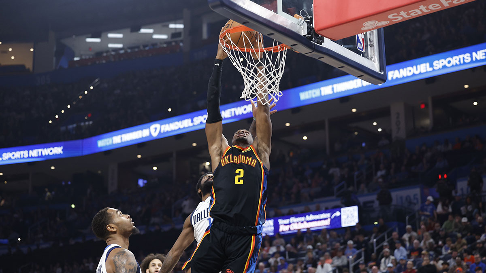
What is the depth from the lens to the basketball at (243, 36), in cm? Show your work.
Opposite edges: (223, 27), (257, 43)
Real span parallel to the image plane ≈ 33.9 cm
Apparent span = sqrt((257 - 223)^2 + (43 - 27)^2) = 38 px
Focal length ≈ 550 px
Depth = focal length * real span / apparent span = 550 * 33.9 / 38 = 490.7 cm
